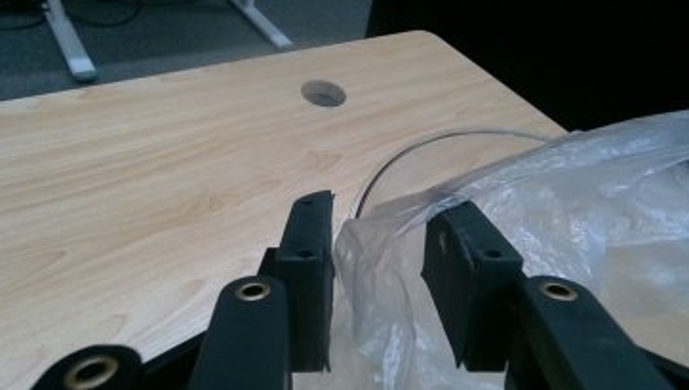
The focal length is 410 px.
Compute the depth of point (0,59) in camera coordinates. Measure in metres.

Estimated at 1.33 metres.

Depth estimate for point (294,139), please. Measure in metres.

The camera is 0.39 metres from point (294,139).

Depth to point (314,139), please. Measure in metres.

0.40 metres from the camera.

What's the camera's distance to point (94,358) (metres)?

Close to 0.05 metres.

